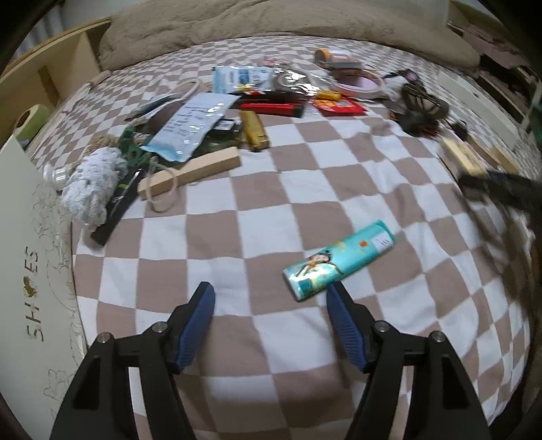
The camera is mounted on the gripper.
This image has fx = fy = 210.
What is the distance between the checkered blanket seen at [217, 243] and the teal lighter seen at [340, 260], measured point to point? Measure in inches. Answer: 3.2 inches
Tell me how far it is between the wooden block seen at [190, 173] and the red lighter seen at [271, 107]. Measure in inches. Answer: 5.2 inches
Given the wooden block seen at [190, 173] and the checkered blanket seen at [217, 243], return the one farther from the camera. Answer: The wooden block
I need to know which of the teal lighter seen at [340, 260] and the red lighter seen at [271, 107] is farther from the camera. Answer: The red lighter
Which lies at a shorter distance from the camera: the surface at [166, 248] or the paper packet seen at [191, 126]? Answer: The surface at [166, 248]
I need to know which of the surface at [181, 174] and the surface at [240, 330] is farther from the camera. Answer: The surface at [181, 174]
